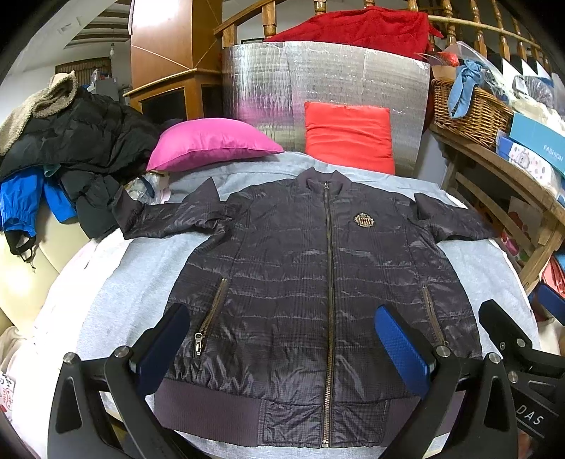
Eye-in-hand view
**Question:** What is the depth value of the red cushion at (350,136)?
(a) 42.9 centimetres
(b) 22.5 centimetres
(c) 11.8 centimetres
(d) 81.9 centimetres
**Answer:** d

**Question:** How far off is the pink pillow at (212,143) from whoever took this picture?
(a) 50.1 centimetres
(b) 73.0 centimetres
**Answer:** a

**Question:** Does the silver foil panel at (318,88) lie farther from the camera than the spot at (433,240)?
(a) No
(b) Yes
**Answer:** b

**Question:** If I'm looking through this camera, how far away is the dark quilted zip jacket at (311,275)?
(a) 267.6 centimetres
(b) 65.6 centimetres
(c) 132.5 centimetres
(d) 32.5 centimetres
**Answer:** d

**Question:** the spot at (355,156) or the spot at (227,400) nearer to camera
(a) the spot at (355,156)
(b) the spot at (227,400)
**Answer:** b

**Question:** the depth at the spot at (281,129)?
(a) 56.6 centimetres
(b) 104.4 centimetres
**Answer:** b

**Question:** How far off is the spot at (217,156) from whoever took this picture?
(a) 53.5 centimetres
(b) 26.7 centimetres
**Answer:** a

